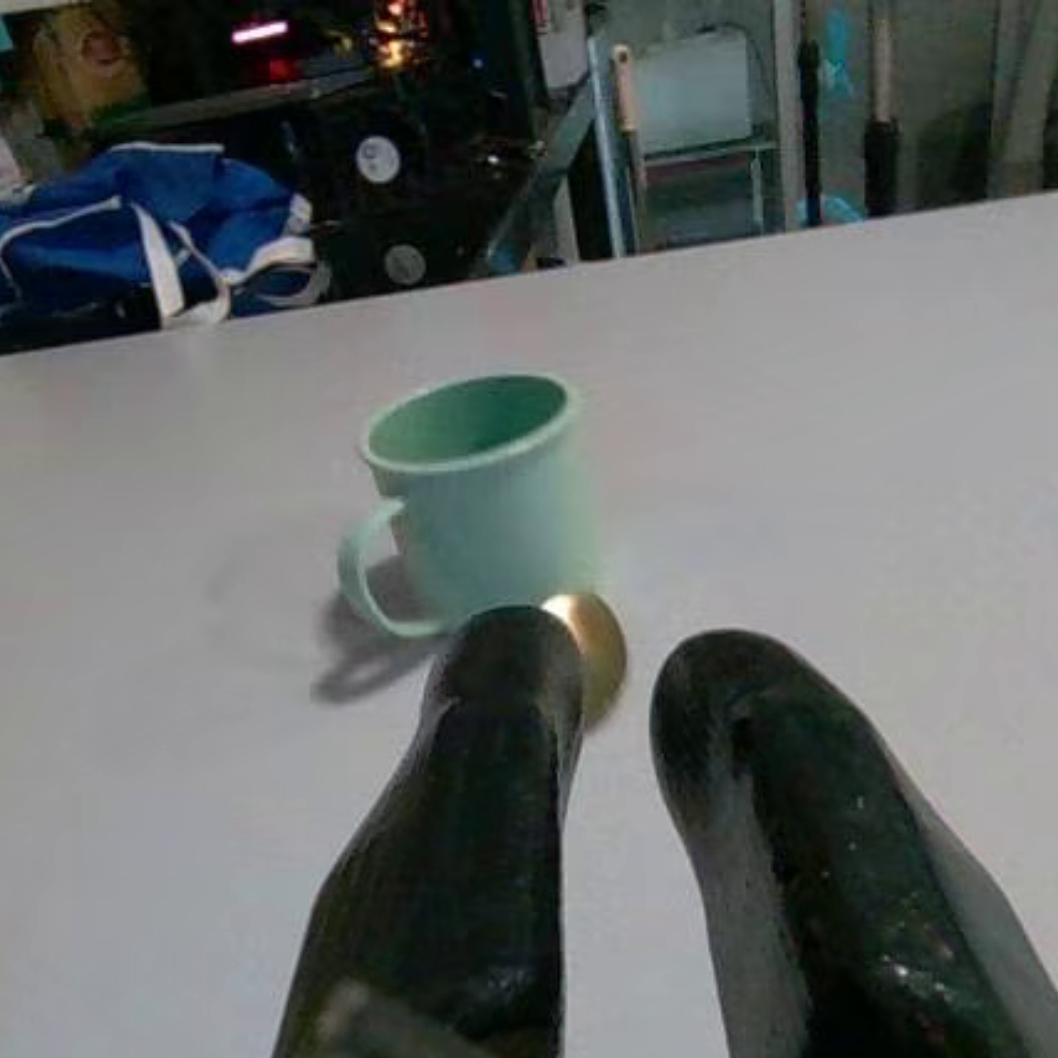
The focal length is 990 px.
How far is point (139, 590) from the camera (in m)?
0.453
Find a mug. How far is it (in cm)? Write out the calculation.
Pixel: (484, 501)
Opposite edges: (376, 513), (585, 491)
Span in pixels = √((585 - 376)² + (513 - 491)²) = 210 px
Physical span ≈ 7.6 cm
Distance = focal length · physical span / span in pixels = 990 · 7.6 / 210 = 35.8 cm
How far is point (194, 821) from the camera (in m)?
0.315
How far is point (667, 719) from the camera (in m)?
0.094
